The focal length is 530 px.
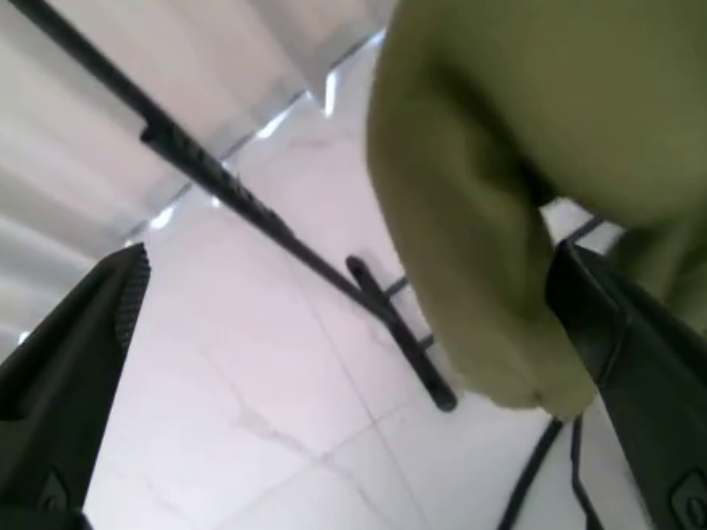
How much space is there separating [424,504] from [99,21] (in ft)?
3.922

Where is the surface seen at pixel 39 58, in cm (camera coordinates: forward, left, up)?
(105.3, 66.3, 43.7)

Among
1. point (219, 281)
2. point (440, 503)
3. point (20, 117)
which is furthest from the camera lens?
point (219, 281)

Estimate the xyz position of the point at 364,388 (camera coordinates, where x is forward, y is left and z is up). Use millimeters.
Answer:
(1122, -21, -264)

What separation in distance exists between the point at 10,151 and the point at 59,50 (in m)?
0.298

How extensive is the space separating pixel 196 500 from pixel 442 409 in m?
0.609

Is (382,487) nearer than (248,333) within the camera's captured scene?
Yes

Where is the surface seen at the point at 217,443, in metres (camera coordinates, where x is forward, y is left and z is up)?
(1.209, 0.322, -0.422)

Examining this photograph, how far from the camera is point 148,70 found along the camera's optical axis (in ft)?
4.045

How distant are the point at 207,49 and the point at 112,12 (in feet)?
0.782

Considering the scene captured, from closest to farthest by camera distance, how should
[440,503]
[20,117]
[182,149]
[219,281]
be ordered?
[182,149] < [440,503] < [20,117] < [219,281]

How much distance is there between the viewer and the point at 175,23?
3.869 feet

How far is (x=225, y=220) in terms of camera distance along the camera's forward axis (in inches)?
57.89

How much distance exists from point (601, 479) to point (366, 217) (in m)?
0.764

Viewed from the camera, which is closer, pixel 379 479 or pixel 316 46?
pixel 379 479

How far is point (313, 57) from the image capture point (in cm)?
141.7

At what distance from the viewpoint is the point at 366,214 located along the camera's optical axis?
4.245 ft

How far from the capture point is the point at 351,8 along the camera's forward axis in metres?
1.391

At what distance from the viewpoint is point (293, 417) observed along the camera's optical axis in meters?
1.159

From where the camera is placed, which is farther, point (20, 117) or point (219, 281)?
point (219, 281)

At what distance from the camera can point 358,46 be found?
1.491 m

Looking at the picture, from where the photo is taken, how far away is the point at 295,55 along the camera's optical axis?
134.4 centimetres

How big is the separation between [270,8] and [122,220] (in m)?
0.746
